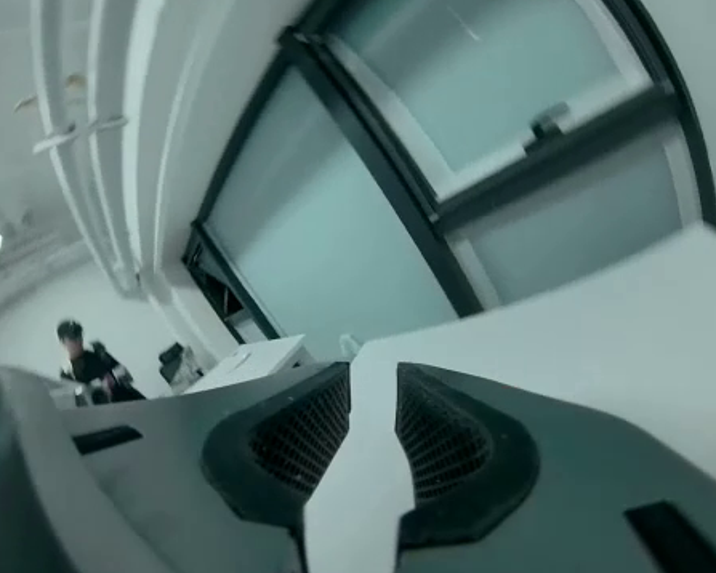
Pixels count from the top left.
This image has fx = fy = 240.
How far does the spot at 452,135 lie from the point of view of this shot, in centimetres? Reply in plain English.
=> Approximately 62.1 cm.
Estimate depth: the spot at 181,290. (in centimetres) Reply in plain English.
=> Depth: 268.0 cm.
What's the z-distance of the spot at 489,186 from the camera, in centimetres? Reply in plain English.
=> 60.0 cm or so.
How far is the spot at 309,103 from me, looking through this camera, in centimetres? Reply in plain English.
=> Close to 78.3 cm.
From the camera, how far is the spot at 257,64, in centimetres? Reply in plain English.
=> Around 66.8 cm.
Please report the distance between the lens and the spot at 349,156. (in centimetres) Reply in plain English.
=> Estimated at 83.8 cm.
